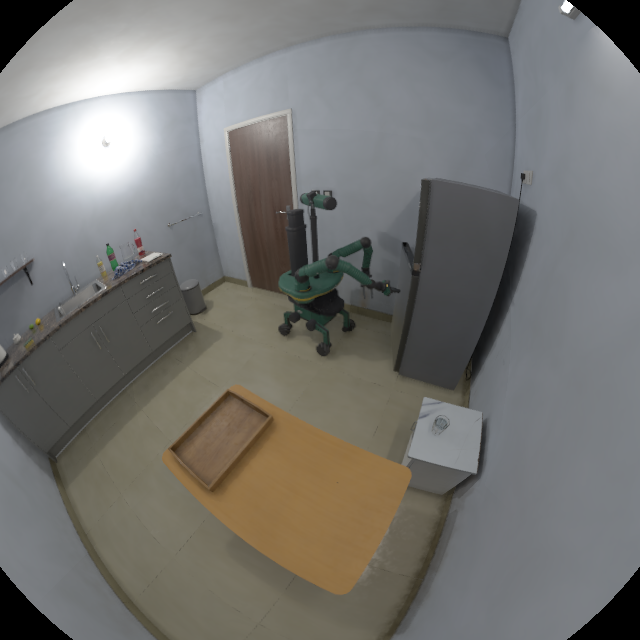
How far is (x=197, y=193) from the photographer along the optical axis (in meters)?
2.451

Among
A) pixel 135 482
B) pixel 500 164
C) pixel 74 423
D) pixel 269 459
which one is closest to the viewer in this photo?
pixel 269 459

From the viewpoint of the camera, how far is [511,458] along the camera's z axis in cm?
59.0

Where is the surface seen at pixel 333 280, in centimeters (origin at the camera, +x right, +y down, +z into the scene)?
(10.7, -31.2, 190.7)

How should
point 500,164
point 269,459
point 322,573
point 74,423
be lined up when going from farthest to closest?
point 74,423 → point 500,164 → point 269,459 → point 322,573

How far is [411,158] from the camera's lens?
145.7 centimetres

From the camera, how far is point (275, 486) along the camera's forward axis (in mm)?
819

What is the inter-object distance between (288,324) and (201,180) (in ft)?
6.986

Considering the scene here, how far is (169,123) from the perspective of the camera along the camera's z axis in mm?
1703

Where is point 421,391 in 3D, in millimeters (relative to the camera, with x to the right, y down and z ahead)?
(768, 541, 1681)

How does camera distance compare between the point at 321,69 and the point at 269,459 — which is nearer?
the point at 269,459

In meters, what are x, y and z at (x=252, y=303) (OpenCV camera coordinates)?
(-0.798, -0.195, 2.800)

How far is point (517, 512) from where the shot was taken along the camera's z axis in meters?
0.384

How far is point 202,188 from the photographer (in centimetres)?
248.6

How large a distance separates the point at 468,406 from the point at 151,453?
227.7 cm

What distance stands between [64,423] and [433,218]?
3058 mm

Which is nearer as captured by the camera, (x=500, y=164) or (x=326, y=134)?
(x=500, y=164)

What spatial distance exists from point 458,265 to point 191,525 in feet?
6.968

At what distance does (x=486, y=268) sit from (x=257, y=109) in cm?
239.4

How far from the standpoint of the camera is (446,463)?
83.8 cm

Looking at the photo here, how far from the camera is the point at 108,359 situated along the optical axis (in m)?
1.502

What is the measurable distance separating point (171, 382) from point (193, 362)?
0.953 ft

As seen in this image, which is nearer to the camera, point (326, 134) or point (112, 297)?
point (112, 297)
